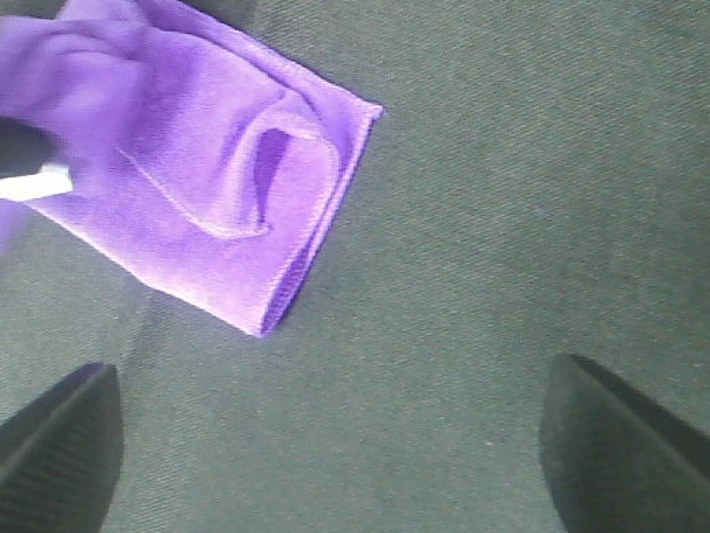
Question: Which would the camera see as farther away: the spot at pixel (103, 376) or the spot at pixel (185, 509)?
Answer: spot at pixel (185, 509)

Question: For this image, determine the depth of the spot at pixel (365, 282). (in centimeters) Roughly is fine. Just the number.
Answer: 33

Question: Please tell me the depth of the spot at pixel (669, 343) as seen from the camera. (in centimeters) Roughly is fine. Just the number.
Answer: 30

Question: How far from the camera would you say the spot at pixel (492, 66) is? (in centimeters) Roughly is fine. Just the number.
Answer: 32

